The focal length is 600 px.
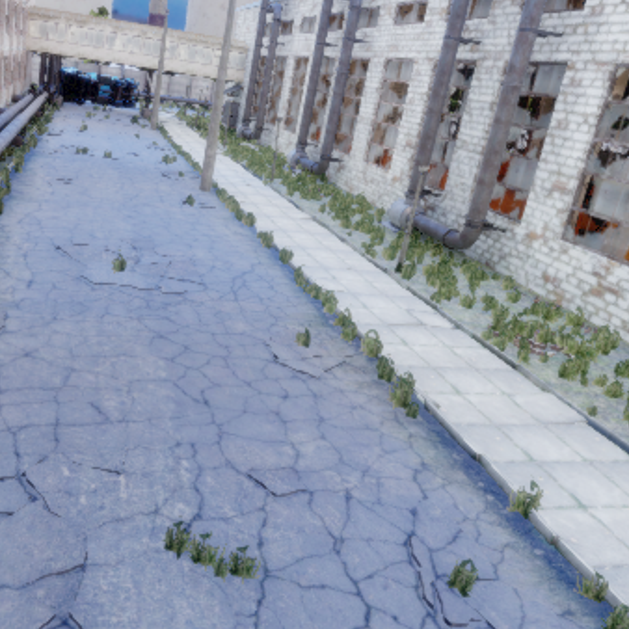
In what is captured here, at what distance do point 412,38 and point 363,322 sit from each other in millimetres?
17816

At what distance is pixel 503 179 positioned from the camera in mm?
26406

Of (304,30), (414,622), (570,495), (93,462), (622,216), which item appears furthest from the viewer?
(304,30)

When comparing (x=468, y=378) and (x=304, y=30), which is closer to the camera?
(x=468, y=378)

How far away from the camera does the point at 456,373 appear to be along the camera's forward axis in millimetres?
12965

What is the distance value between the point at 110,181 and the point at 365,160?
1334cm

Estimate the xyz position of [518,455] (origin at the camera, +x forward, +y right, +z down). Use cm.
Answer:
(1052, 309, 212)

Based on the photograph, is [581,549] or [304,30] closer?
[581,549]

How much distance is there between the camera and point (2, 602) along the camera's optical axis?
5.59m

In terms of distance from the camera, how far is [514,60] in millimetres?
18978

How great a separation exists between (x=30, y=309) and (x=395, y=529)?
307 inches

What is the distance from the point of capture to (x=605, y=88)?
1770 centimetres

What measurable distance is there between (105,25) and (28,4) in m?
6.43

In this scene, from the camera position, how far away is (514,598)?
7506 mm

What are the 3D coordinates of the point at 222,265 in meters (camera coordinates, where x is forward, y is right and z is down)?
(16.29, -2.63, -1.43)

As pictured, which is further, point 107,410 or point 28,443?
point 107,410

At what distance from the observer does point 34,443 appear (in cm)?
773

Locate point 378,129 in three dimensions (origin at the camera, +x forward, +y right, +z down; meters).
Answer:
(30.84, 3.16, -9.73)

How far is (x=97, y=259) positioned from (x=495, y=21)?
657 inches

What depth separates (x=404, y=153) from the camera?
26999mm

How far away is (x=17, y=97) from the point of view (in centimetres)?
3888

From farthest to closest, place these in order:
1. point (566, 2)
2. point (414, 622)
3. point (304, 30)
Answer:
point (304, 30), point (566, 2), point (414, 622)

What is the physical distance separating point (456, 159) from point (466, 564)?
61.9 ft
